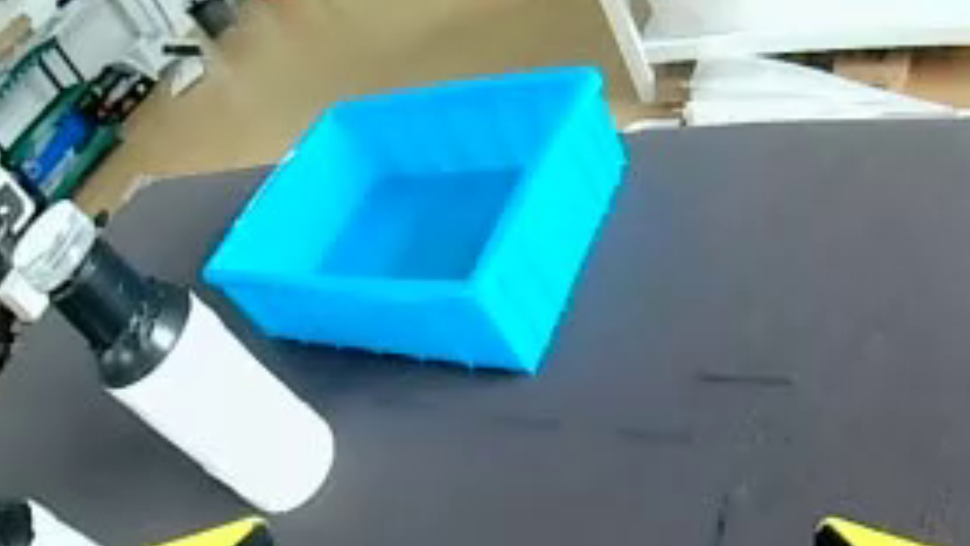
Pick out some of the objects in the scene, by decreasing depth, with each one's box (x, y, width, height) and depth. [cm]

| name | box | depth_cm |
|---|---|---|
| blue plastic bin | [203, 66, 420, 305] | 48.2 |
| white bottle | [14, 203, 319, 308] | 29.0 |

